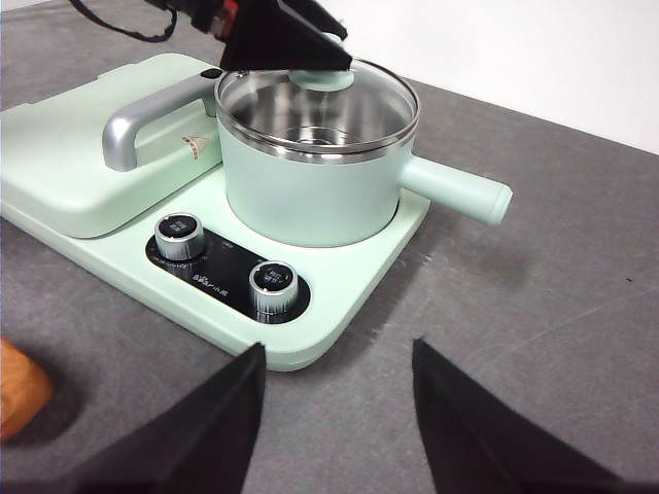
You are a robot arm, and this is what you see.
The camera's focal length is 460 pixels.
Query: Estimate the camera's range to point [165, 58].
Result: Its depth is about 522 millimeters.
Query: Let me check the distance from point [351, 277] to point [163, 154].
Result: They're about 184 millimeters apart.
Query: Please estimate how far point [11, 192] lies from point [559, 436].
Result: Roughly 442 millimeters.
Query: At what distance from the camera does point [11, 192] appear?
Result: Roughly 354 millimeters from the viewpoint.
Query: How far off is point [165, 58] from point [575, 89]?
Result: Somewhere around 550 millimeters.
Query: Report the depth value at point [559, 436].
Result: The depth is 330 millimeters.
